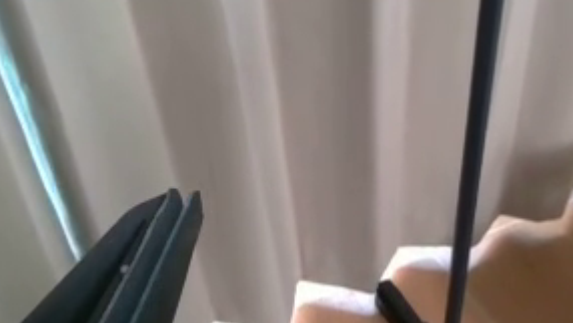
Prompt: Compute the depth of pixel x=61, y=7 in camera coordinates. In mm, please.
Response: 660

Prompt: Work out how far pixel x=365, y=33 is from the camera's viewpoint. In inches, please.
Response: 31.8

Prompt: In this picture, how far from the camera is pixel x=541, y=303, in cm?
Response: 105.4

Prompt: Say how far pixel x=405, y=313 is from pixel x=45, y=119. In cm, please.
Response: 60.8

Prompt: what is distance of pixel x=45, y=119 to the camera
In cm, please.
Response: 69.7

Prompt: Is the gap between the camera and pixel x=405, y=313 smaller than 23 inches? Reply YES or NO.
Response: NO

